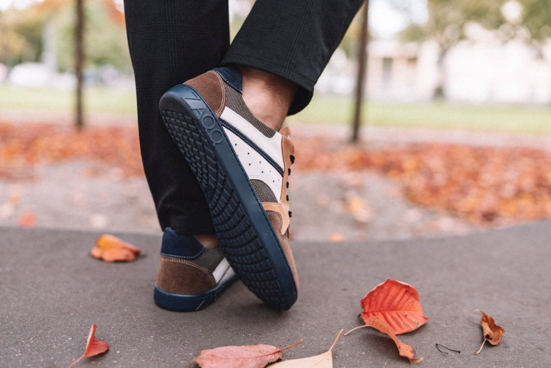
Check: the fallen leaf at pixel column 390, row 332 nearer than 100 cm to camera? yes
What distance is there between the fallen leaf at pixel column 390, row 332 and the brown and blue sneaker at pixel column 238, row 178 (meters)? approximately 0.228 m
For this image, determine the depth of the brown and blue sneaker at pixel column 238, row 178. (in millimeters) approximately 728 mm
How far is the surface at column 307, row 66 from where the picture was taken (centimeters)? approximately 76.3 cm
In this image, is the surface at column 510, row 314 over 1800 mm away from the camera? no
